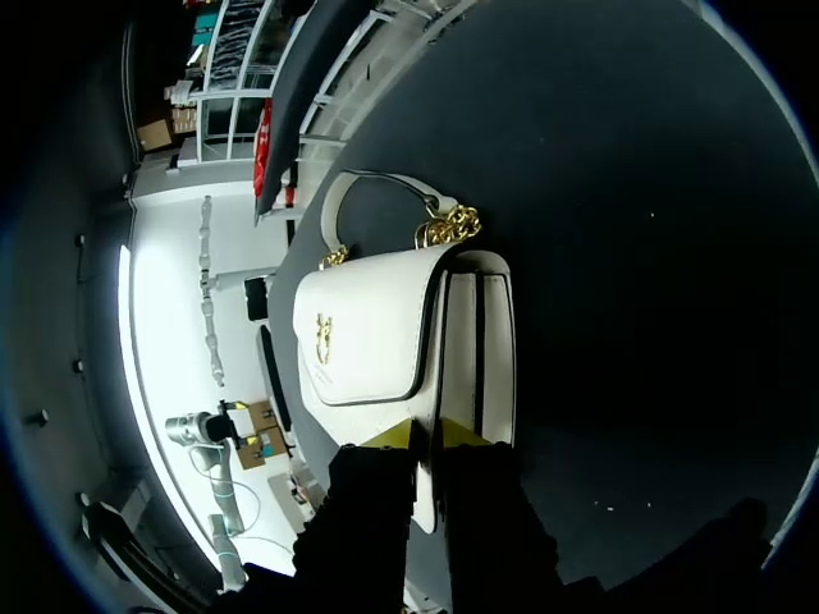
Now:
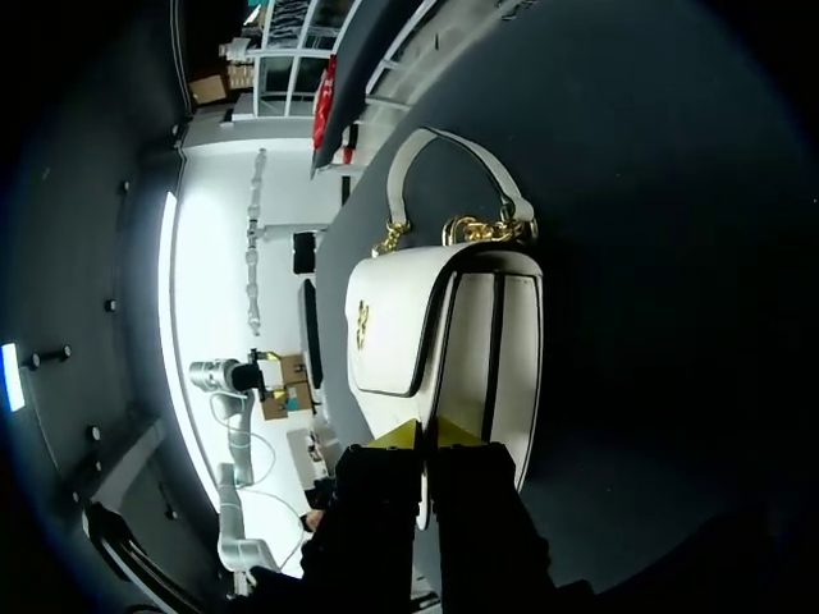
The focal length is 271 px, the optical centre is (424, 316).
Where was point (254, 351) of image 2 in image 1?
[222, 402]
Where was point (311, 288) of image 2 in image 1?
[267, 333]
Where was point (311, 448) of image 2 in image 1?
[294, 491]
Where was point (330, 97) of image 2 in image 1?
[267, 143]
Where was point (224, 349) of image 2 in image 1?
[193, 404]
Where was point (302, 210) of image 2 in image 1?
[250, 256]
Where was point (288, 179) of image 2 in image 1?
[234, 225]
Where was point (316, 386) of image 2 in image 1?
[287, 429]
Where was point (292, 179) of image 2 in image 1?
[237, 226]
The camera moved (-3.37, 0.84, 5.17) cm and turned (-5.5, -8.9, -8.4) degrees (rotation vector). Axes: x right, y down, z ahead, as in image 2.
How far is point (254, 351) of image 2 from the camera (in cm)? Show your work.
In image 1: (222, 402)
Lens distortion: too large to triangulate
Depth by eye: about 62.1 cm
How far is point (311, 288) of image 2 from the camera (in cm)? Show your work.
In image 1: (267, 333)
Lens distortion: too large to triangulate
Depth by eye: about 157.2 cm
